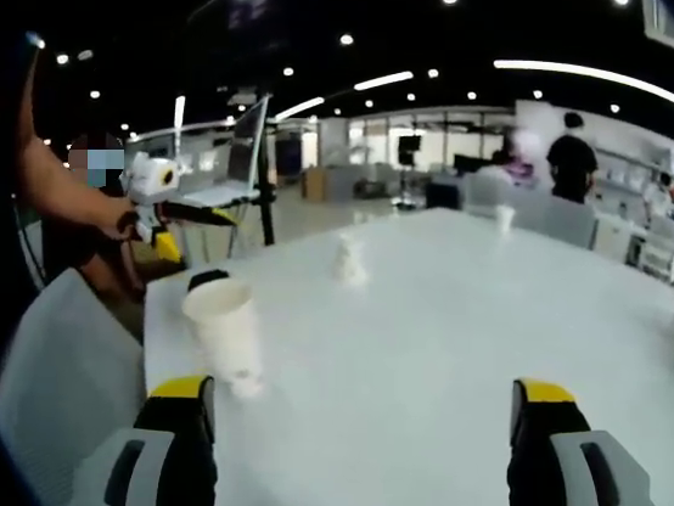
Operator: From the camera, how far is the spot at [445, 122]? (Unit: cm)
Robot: 484.9 cm.
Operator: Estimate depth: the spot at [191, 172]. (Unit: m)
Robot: 5.073 m.
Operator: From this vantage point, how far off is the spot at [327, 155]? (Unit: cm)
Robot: 557.8 cm.
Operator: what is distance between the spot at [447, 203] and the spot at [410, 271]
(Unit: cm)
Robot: 404.5 cm.
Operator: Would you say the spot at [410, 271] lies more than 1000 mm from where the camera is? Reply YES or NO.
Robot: NO.
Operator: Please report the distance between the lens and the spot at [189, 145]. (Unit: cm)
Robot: 493.5 cm.
